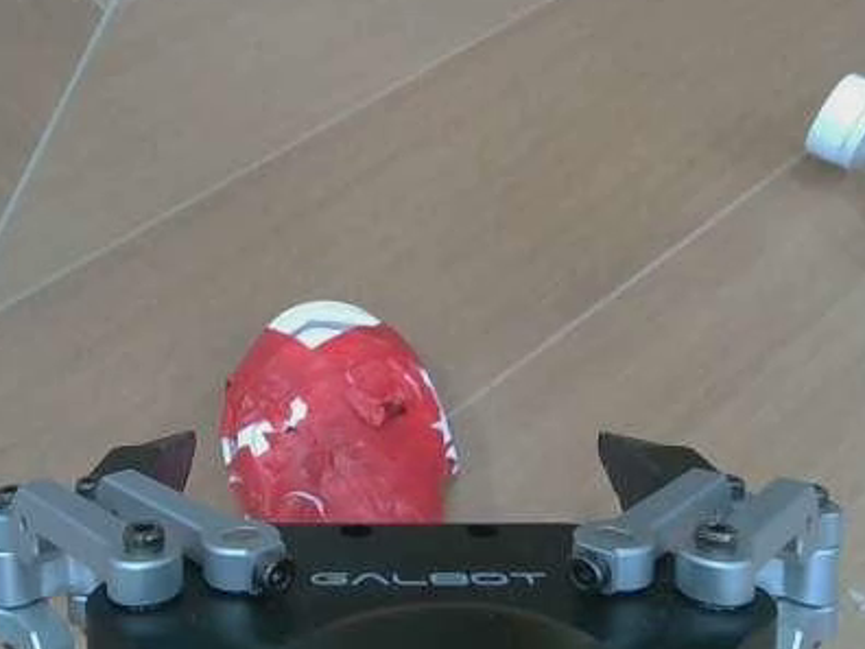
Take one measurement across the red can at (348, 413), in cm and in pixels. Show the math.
Physical span ≈ 7.0 cm
Endpoints: (221, 413), (446, 413)
Apparent span = 446 − 221 = 225 px
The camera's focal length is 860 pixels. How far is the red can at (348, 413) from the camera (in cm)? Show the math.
Depth = focal length × physical span / apparent span = 860 × 7.0 / 225 = 26.8 cm
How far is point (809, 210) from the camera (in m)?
0.34
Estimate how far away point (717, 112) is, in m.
0.37
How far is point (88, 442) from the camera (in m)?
0.30
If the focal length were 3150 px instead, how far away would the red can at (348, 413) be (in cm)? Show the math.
Depth = focal length × physical span / apparent span = 3150 × 7.0 / 225 = 98.0 cm
